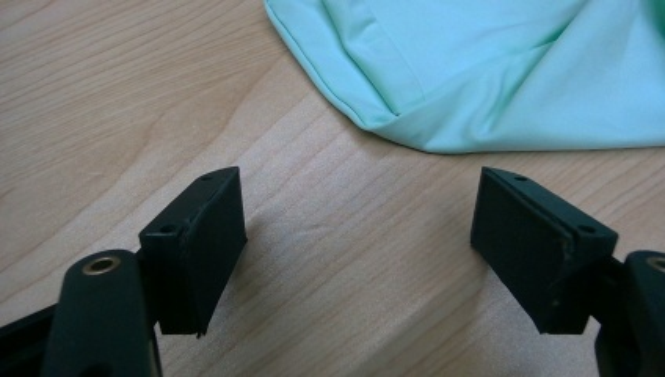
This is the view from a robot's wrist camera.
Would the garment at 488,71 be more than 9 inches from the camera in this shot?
Nope.
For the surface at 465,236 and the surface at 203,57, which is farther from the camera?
The surface at 203,57.
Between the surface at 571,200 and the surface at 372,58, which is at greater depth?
The surface at 372,58.
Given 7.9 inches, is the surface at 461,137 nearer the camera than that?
Yep.
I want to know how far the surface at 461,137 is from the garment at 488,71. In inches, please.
1.2 inches.
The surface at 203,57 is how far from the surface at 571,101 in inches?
5.5 inches.
